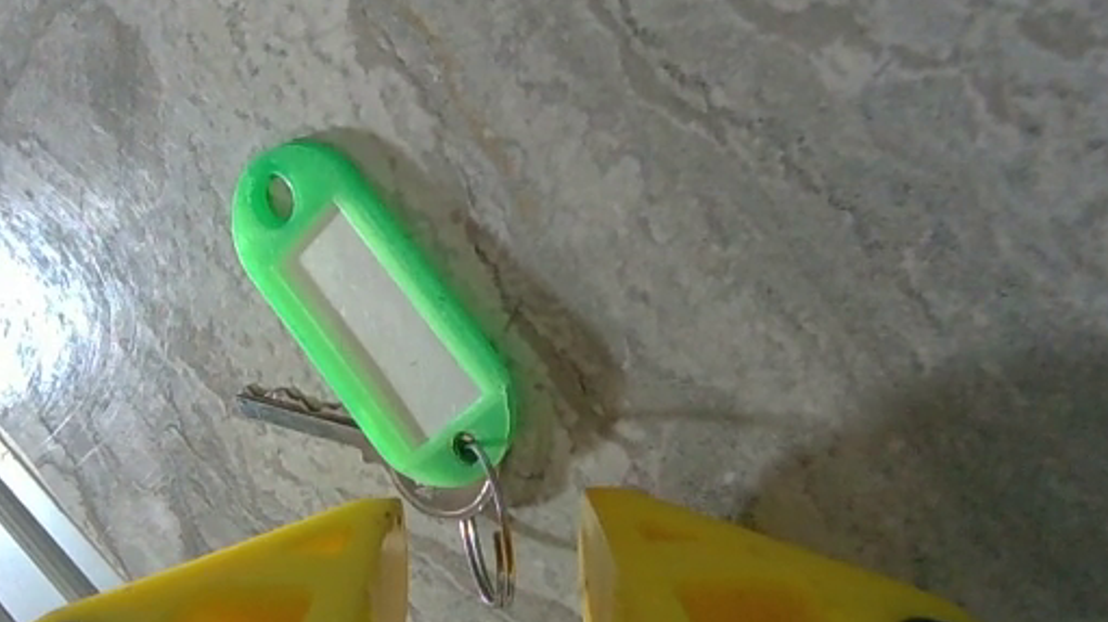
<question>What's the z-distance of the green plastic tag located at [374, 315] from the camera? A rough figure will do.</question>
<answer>Around 0.10 m.</answer>
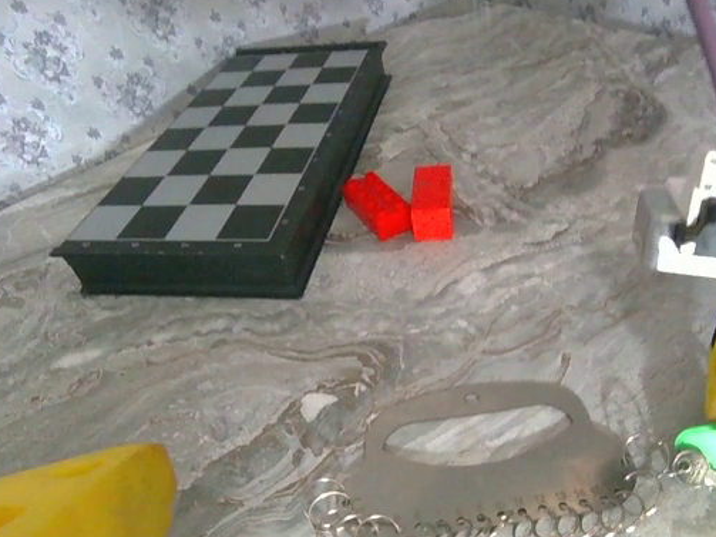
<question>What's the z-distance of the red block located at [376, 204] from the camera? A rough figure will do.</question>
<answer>Around 0.43 m.</answer>
